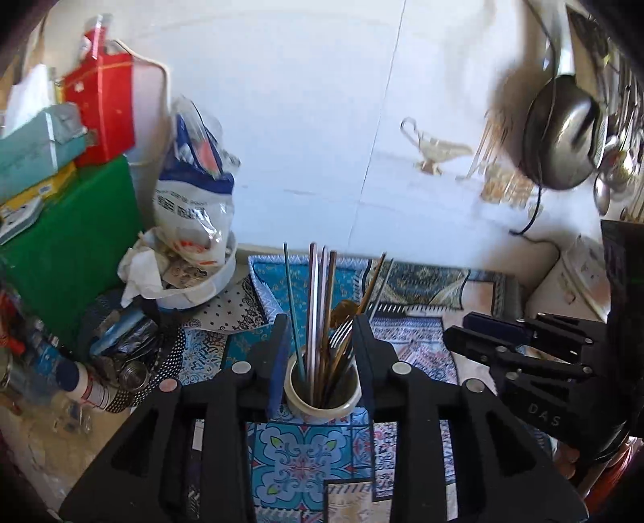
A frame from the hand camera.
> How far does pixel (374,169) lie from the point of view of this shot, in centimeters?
~36.8 centimeters
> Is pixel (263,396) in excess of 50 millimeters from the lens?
yes
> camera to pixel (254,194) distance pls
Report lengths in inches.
~16.0 inches
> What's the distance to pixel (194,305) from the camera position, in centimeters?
~33.5 centimeters
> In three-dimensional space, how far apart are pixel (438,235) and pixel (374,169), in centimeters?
~18.7 centimeters
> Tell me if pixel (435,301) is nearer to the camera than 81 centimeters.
yes
